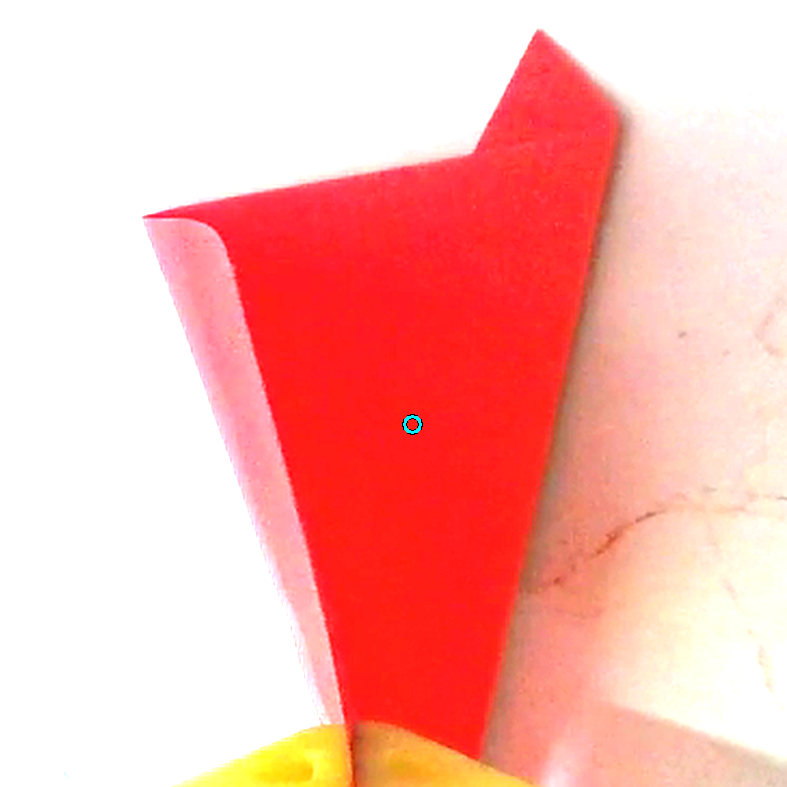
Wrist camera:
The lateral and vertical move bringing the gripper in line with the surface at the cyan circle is 1 centimetre to the right and 4 centimetres up.
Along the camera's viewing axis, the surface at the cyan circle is 8 centimetres out.
